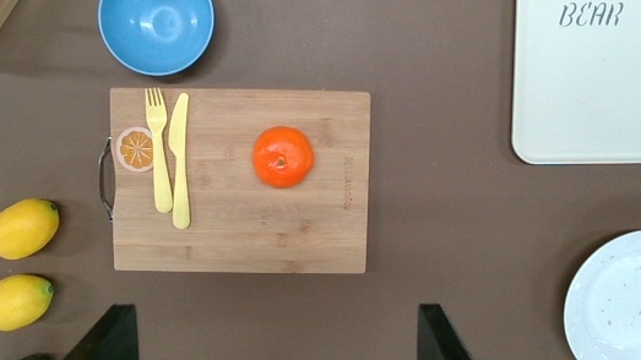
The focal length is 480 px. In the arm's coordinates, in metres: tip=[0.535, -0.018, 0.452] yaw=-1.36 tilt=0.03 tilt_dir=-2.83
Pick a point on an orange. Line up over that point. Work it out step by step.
Orange: at (282, 148)
Where the gripper would land: (299, 148)
Error right in the image ≈ -0.019 m
Error up in the image ≈ 0.000 m
Image right, in the arm's axes = (cos(yaw), sin(yaw)) = (cos(-1.36), sin(-1.36)) = (0.209, -0.978)
Image up, in the arm's axes = (-sin(yaw), cos(yaw)) = (0.978, 0.209)
Move = error right × image right + error up × image up = -0.019 × (0.209, -0.978) + 0.000 × (0.978, 0.209) = (-0.004, 0.019) m
Target = tip + move = (0.535, -0.018) + (-0.004, 0.019) = (0.531, 0.001) m
Length of the move = √((-0.004)² + 0.019²) = 0.019 m
Lined up to begin with (within 0.02 m)? 0.019 < 0.02, so yes
